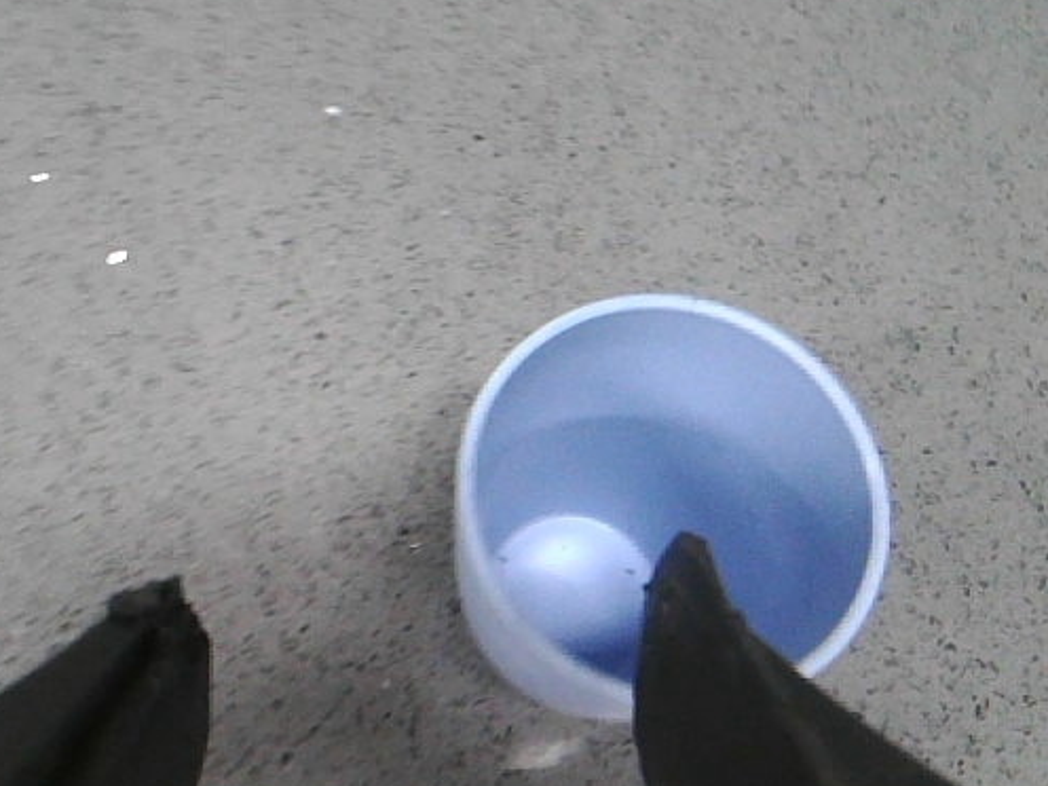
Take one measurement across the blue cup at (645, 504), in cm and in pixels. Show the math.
True size: about 8.0 cm
Opposite edges: (456, 552), (876, 446)
Apparent size = sqrt((876 - 456)^2 + (552 - 446)^2) = 433 px
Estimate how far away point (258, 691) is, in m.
0.274
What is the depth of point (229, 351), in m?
0.310
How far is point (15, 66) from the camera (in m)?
0.344
